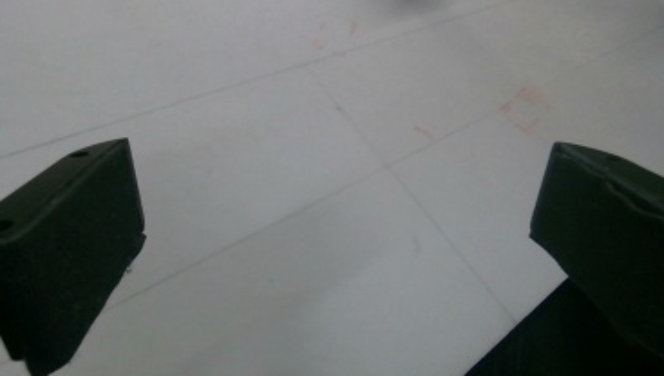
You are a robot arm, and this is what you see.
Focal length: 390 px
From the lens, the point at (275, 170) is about 22 cm away.
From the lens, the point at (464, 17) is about 35 cm away.
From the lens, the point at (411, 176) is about 24 cm away.
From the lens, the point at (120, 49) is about 23 cm away.
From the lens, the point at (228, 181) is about 20 cm away.
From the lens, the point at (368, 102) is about 26 cm away.
